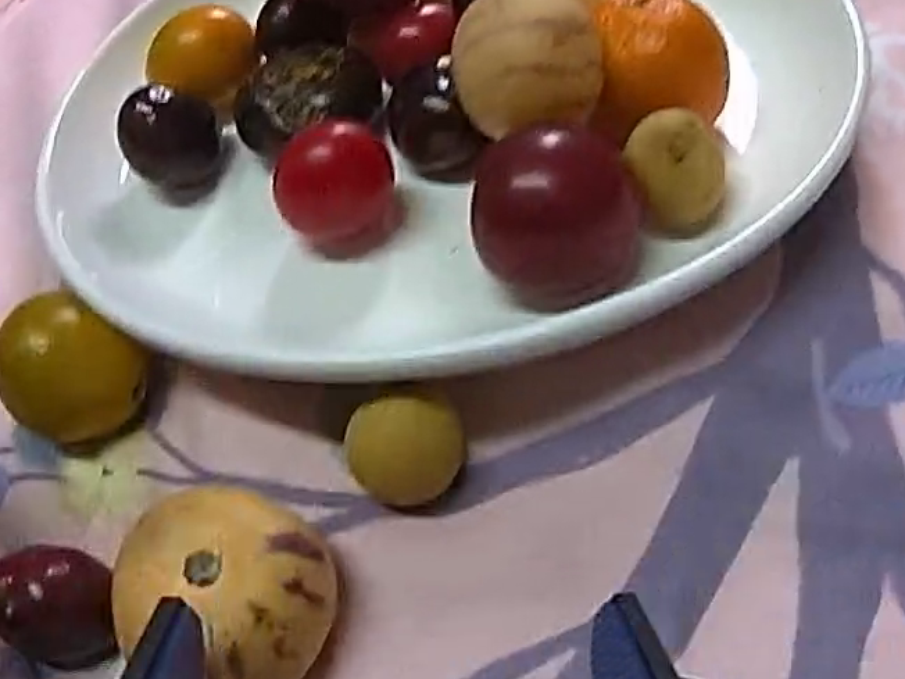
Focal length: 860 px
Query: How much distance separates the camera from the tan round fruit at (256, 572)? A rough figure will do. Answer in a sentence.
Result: The picture puts the tan round fruit at (256, 572) at a depth of 16 cm.
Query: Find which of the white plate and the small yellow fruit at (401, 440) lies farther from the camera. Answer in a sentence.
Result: From the camera's viewpoint, the farther of the white plate and the small yellow fruit at (401, 440) is the white plate.
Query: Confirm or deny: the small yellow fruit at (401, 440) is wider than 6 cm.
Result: no
